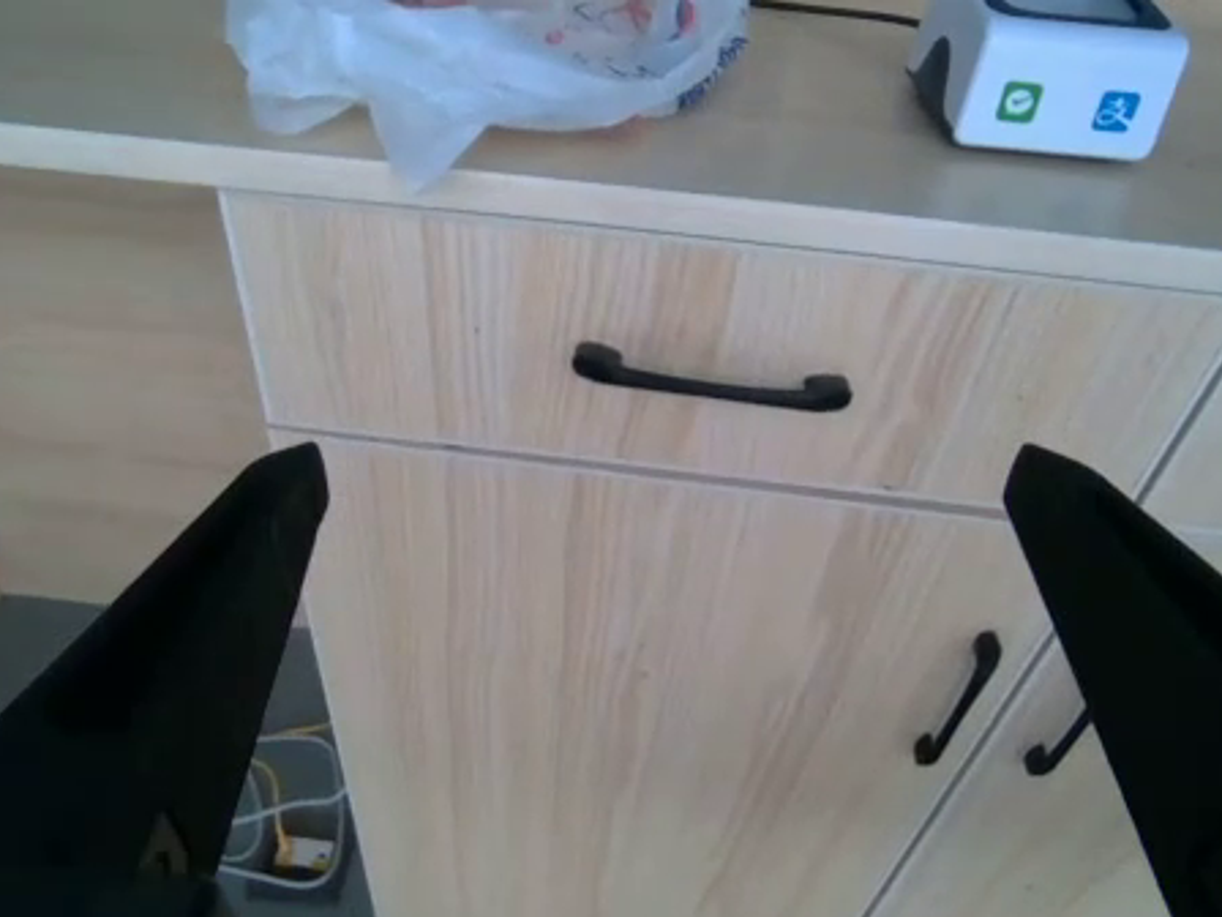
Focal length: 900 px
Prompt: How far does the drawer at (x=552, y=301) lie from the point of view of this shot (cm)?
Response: 39.2

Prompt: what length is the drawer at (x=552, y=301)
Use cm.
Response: 42.7

